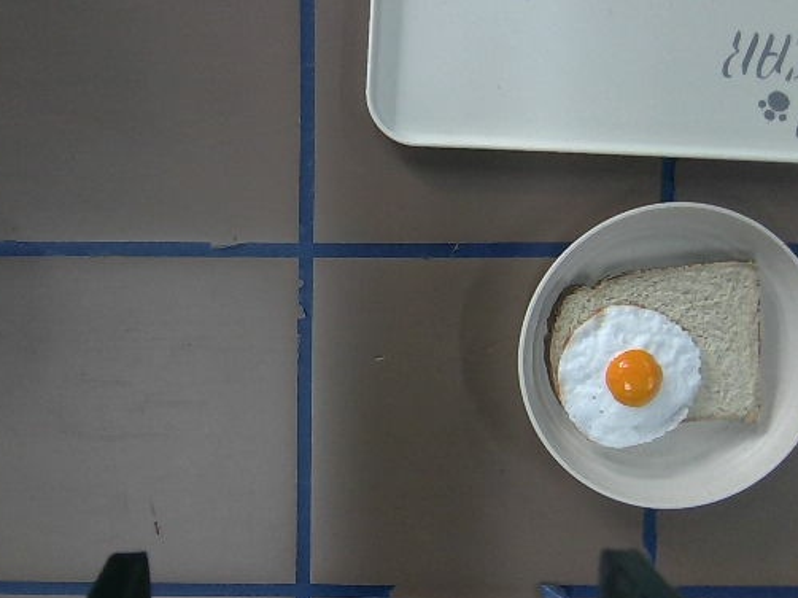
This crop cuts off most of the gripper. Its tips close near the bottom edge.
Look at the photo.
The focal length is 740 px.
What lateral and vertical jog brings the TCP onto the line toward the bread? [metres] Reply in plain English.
Move the gripper 0.25 m to the right and 0.03 m up.
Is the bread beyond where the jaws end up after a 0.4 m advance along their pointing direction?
nope
